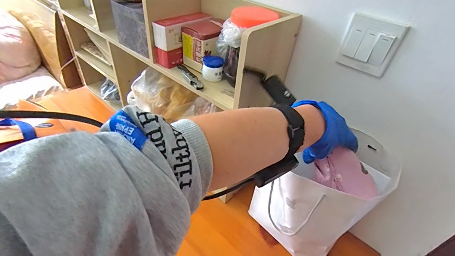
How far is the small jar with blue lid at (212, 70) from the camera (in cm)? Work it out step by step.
Edges: (213, 55), (213, 82)
Physical size ≈ 6.0 cm
Size in pixels = 82 − 55 = 27 px
Focal length ≈ 240 px
Depth = focal length × physical size ÷ size in pixels = 240 × 6.0 ÷ 27 = 53.3 cm
